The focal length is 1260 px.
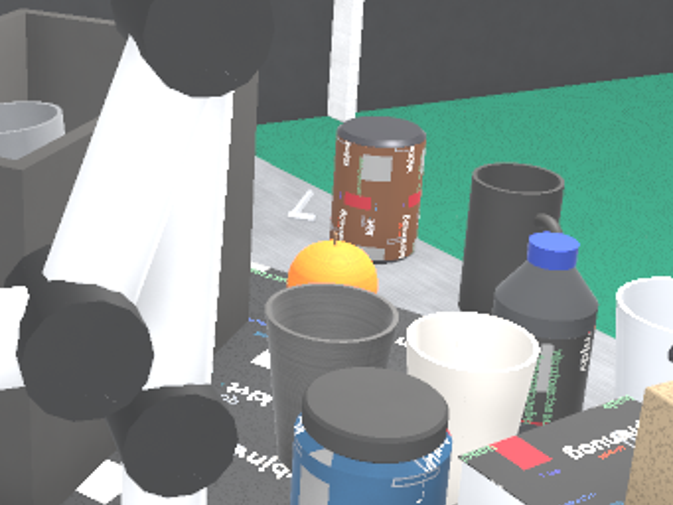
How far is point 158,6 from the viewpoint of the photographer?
51.5cm

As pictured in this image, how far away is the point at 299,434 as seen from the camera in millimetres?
669

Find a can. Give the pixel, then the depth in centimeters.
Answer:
(377, 186), 105.0 centimeters

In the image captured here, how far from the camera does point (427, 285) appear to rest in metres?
1.052

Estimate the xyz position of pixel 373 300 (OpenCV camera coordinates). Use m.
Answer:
(0.022, 0.030, 0.792)

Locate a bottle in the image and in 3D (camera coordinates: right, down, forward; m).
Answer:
[555,324], at (0.132, 0.044, 0.806)

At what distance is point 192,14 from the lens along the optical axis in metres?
0.522

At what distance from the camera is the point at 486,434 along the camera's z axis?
0.729 metres

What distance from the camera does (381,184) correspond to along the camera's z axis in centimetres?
104.9

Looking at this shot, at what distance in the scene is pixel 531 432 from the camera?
27.33 inches

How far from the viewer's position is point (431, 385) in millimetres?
722
